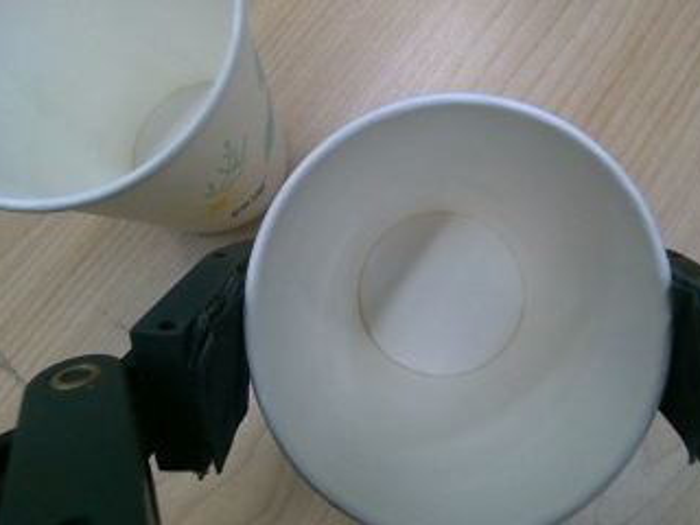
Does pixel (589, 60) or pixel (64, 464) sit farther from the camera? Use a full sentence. Checking pixel (589, 60) against pixel (64, 464), the farther from the camera turns out to be pixel (589, 60).
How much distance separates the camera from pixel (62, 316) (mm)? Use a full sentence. From the lens, pixel (62, 316) is about 171 millimetres away.
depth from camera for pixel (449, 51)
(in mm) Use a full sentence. Measured from the camera, pixel (449, 51) is 168 millimetres away.
